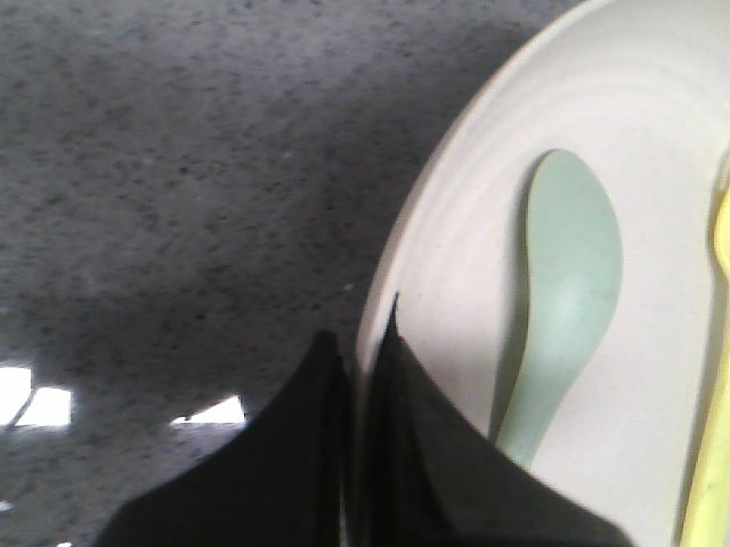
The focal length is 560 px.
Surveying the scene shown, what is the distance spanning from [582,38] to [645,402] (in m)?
0.130

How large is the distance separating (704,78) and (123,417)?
22.4cm

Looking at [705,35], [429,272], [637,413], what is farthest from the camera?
[637,413]

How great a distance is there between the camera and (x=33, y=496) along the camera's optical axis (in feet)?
0.573

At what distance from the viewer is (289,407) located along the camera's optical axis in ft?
0.286

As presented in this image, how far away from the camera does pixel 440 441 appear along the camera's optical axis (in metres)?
0.077

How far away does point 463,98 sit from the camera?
9.11 inches

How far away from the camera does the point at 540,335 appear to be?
0.179 m

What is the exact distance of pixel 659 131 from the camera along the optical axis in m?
0.194

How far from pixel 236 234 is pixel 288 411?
0.400 ft

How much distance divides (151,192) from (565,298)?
0.142 m

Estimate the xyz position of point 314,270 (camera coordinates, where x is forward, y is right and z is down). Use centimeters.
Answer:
(20.7, -1.9, 0.8)

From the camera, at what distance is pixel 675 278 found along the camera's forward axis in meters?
0.207

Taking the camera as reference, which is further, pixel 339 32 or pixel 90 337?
pixel 339 32

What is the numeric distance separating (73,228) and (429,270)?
0.116m

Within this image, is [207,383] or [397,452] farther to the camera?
[207,383]

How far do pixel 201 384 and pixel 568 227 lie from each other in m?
0.133

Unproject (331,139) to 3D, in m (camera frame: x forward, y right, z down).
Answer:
(0.212, -0.013, -0.041)

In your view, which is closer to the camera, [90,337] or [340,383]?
[340,383]

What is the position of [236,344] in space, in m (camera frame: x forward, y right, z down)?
(0.197, -0.045, 0.034)

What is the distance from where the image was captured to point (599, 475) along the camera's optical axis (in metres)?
0.195

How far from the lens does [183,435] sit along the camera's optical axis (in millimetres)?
190

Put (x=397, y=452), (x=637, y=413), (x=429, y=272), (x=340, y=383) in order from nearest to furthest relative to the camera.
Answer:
(x=397, y=452) < (x=340, y=383) < (x=429, y=272) < (x=637, y=413)
